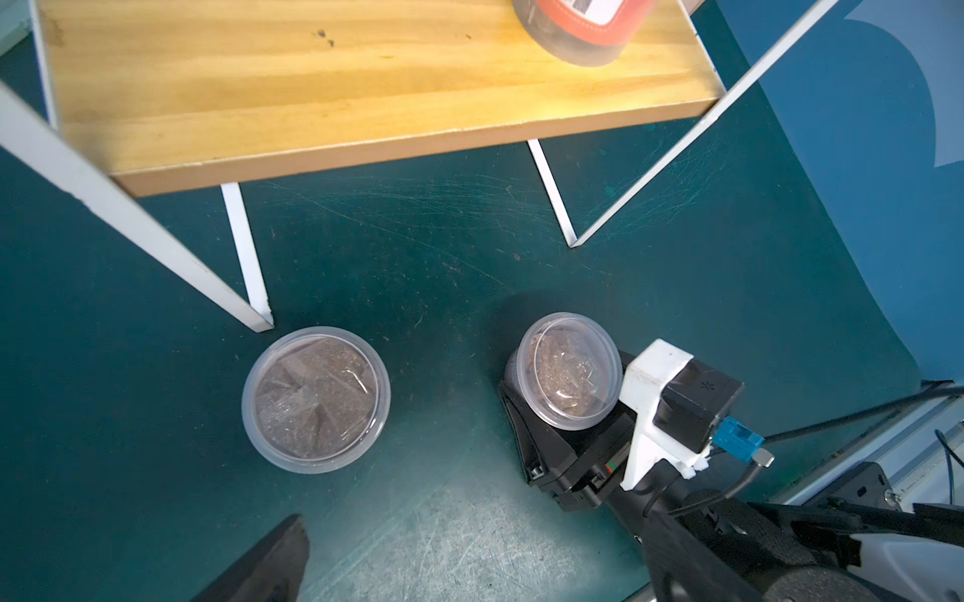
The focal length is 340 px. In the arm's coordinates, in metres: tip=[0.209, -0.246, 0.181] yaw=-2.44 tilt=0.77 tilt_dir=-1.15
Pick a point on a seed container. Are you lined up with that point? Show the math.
Seed container: pixel (569, 383)
Spot straight below the gripper: (417, 458)
Error right in the picture ≈ 0.097 m
Error up in the picture ≈ 0.049 m
Picture right, in the arm's axes = (cos(yaw), sin(yaw)) = (cos(-2.44), sin(-2.44)) = (-0.764, -0.645)
Picture up, in the arm's axes = (-sin(yaw), cos(yaw)) = (0.645, -0.764)
Move = error right * picture right + error up * picture up = 0.097 * (-0.764, -0.645) + 0.049 * (0.645, -0.764) = (-0.043, -0.100) m
Target = tip + move = (0.209, -0.246) + (-0.043, -0.100) = (0.166, -0.346) m
Distance to move = sqrt((-0.043)^2 + (-0.100)^2) = 0.109 m
Lined up (within 0.02 m)? 0.109 >= 0.02, so no
